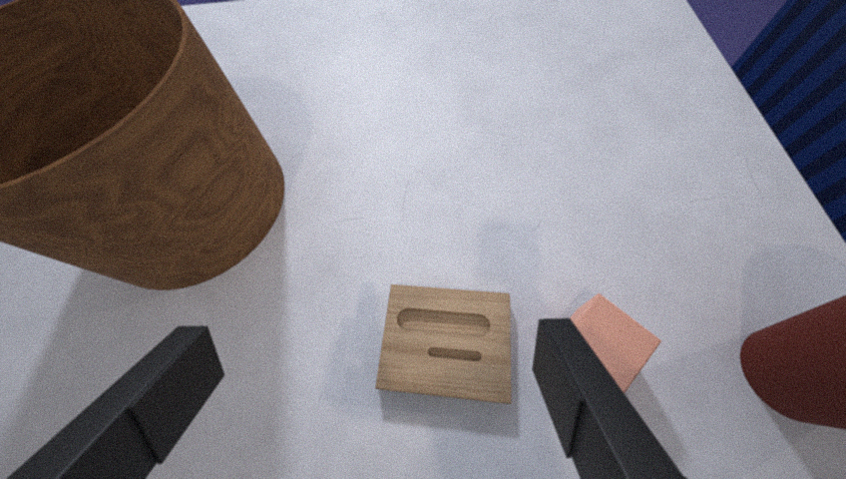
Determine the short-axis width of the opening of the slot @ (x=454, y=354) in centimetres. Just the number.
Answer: 0.6
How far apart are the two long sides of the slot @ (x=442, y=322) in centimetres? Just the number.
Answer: 1.5
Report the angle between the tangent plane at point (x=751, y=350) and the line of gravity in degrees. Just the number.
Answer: 6
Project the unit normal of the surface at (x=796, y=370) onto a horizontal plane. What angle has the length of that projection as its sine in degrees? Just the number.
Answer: 84
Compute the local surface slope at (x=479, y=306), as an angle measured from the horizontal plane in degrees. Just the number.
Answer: 0
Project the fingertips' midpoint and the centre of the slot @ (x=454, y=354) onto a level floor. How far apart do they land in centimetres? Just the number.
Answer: 3.0
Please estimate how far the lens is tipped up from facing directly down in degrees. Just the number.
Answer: 27
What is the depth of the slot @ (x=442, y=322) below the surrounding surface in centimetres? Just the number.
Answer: 0.5
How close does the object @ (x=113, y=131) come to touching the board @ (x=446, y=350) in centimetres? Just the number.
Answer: 11.9
